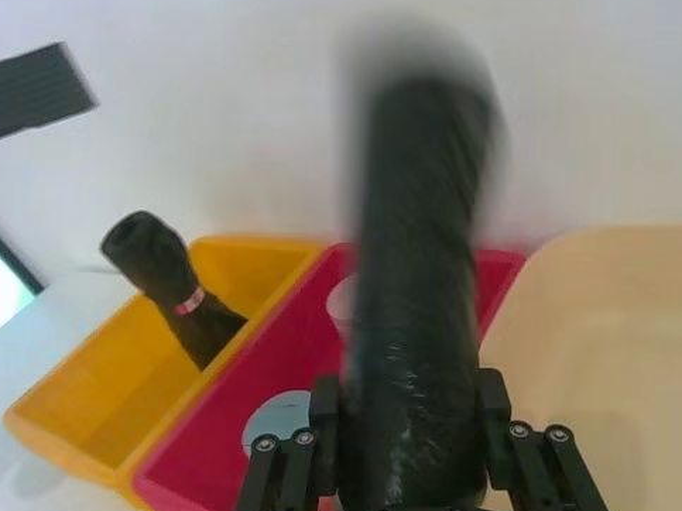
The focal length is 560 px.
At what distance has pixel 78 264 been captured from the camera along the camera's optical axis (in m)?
0.853

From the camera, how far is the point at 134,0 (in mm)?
450

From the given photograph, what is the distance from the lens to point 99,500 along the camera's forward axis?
1.454ft

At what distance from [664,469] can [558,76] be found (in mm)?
231

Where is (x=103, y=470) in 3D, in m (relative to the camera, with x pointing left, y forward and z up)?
(0.152, 0.365, -0.139)

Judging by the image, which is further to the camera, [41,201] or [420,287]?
[41,201]

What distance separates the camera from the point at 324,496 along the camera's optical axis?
0.469ft

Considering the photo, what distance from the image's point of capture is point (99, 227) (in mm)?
742

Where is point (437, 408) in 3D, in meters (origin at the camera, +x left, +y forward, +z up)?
(-0.026, 0.148, -0.042)

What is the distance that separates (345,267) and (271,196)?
105 millimetres

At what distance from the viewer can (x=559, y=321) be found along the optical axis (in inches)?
15.10

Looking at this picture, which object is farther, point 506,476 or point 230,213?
point 230,213

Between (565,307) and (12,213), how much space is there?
31.37 inches

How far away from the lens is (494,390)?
157 mm

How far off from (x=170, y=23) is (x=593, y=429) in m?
0.425

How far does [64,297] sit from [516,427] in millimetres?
768

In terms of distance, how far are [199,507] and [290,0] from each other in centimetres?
32.0

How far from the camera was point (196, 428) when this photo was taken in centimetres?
37.7

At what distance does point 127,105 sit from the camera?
0.543m

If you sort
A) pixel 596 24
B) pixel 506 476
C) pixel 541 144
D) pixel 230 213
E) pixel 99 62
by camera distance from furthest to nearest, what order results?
pixel 230 213 → pixel 99 62 → pixel 541 144 → pixel 596 24 → pixel 506 476

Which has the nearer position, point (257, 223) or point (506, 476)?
point (506, 476)

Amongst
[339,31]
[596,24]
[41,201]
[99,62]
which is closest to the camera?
[596,24]

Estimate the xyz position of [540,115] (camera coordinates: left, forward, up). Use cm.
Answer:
(-12.3, 33.5, 8.7)
